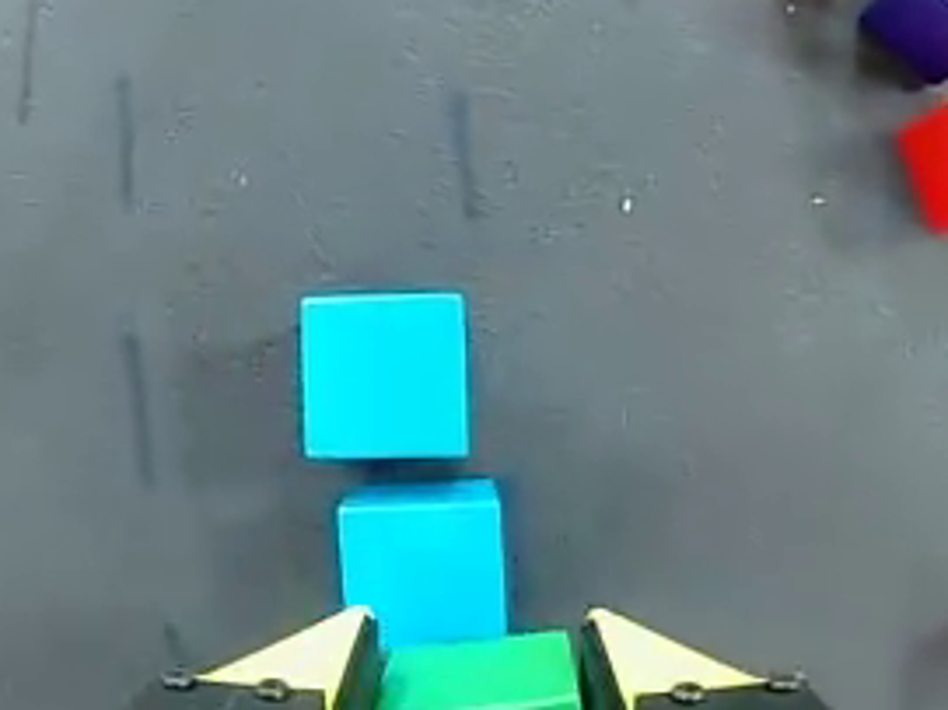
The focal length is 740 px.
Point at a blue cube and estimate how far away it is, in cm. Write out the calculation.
Position in the image: (386, 358)
Edges: (302, 377), (467, 377)
Size in pixels = 467 − 302 = 165 px
Actual size ≈ 3.0 cm
Depth = focal length × actual size / size in pixels = 740 × 3.0 / 165 = 13.5 cm
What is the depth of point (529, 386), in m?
0.16
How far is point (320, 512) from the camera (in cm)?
16.0
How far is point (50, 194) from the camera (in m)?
0.16
